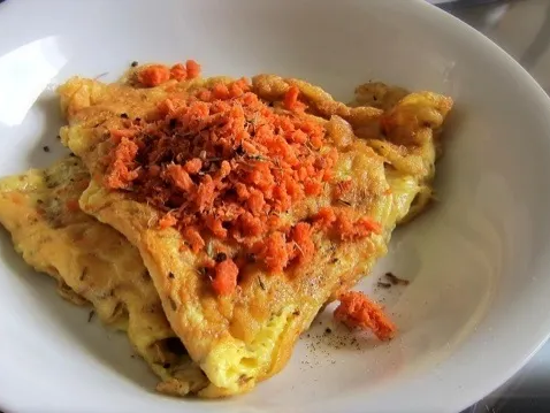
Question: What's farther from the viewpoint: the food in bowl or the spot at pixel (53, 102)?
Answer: The spot at pixel (53, 102).

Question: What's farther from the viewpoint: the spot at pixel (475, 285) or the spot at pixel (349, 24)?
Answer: The spot at pixel (349, 24).

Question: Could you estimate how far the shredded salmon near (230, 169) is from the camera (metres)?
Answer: About 0.366 m.

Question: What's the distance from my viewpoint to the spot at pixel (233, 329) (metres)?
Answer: About 0.348 m.

